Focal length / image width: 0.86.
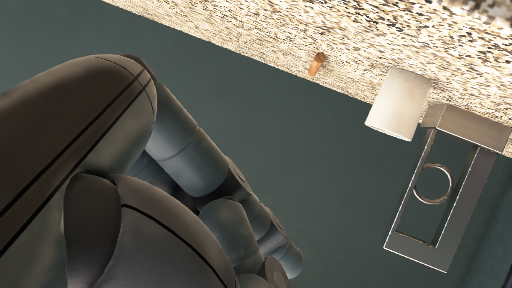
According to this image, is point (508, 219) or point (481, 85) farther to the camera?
point (508, 219)

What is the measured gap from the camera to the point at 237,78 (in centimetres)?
196.1

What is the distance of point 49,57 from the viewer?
2.010 m

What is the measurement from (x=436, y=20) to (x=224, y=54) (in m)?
1.685

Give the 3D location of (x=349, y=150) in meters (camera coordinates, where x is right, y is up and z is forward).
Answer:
(0.412, -0.029, 1.945)

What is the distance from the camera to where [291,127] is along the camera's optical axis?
1956 mm

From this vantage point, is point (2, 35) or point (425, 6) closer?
point (425, 6)

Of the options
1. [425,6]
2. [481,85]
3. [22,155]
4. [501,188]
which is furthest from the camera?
[501,188]

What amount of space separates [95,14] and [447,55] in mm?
1890

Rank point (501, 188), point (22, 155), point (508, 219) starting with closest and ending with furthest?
point (22, 155), point (508, 219), point (501, 188)

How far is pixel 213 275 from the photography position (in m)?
0.096

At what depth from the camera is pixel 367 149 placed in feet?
6.365

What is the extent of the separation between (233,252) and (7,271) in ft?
0.292

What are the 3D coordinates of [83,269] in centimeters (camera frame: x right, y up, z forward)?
(-3.2, -2.3, 8.1)

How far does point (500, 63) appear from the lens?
36.6 centimetres

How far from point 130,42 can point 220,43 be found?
1151 millimetres

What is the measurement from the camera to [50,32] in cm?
200.4

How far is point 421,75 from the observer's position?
1.691 feet

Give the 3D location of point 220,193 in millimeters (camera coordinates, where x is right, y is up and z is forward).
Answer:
(-13, -18, 164)

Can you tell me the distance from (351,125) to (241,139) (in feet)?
1.605

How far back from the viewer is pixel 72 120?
0.308ft

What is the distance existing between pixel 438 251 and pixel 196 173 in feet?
1.925

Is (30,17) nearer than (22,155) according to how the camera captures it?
No
